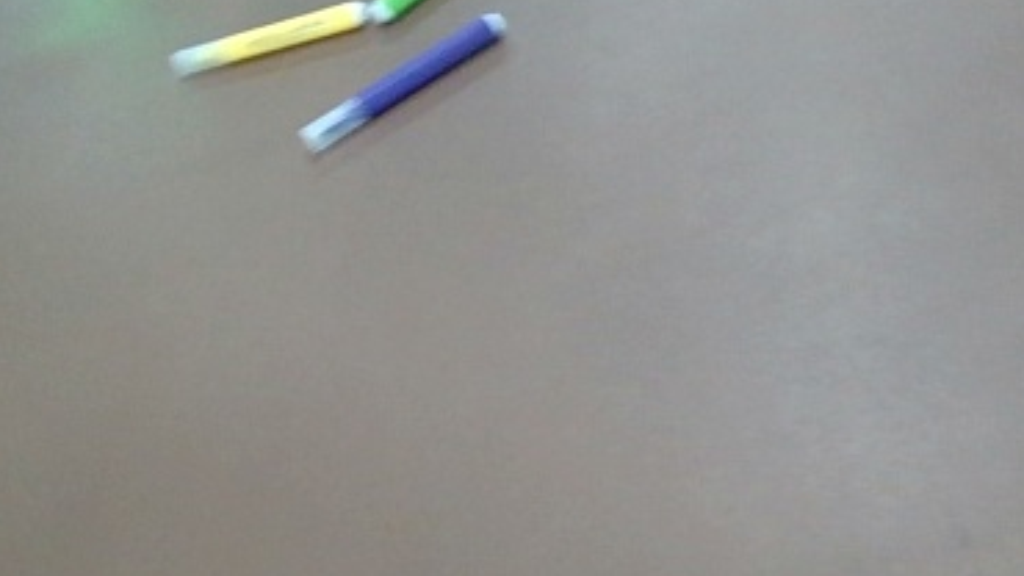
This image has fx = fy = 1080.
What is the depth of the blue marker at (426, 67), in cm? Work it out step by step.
Physical size: about 13.4 cm
Edges: (305, 144), (502, 20)
Size in the image = sqrt((502 - 305)^2 + (144 - 20)^2) = 233 px
Depth = focal length * physical size / size in the image = 1080 * 13.4 / 233 = 62.1 cm
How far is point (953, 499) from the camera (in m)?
0.379
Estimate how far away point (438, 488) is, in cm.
43.6
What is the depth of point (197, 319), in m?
0.537
